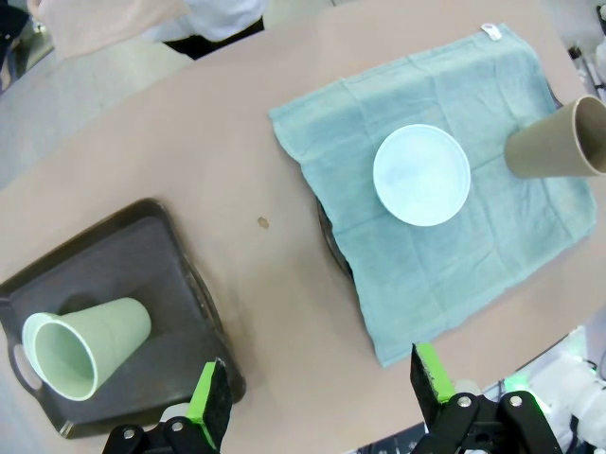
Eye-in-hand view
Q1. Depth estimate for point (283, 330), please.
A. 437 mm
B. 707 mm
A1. A. 437 mm

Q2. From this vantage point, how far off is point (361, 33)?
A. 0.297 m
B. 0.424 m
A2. B. 0.424 m

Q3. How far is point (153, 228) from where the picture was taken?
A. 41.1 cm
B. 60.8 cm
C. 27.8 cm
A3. A. 41.1 cm

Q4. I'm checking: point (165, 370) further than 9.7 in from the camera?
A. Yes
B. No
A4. A. Yes

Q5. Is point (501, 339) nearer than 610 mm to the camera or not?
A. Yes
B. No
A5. A. Yes

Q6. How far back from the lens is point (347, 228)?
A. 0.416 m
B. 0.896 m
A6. A. 0.416 m

